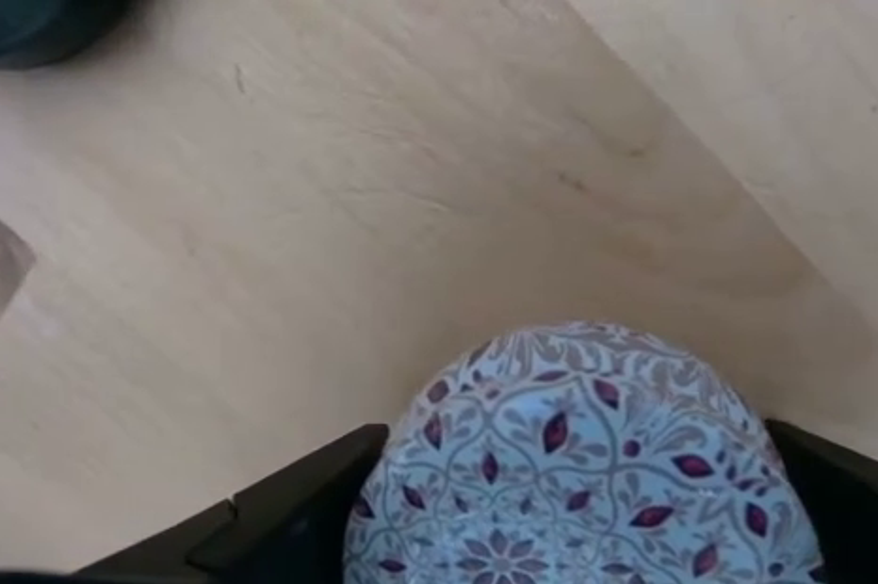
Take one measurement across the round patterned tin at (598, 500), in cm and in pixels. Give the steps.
True size ≈ 5.6 cm
Opposite edges: (357, 500), (801, 500)
Size in pixels = 801 - 357 = 444 px
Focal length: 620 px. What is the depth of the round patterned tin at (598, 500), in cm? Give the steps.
Distance = focal length * true size / size in pixels = 620 * 5.6 / 444 = 7.8 cm
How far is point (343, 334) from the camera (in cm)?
11.3
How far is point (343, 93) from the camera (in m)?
0.096
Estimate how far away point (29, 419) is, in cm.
12.9
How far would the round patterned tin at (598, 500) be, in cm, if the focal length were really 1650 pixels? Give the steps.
Distance = focal length * true size / size in pixels = 1650 * 5.6 / 444 = 20.8 cm
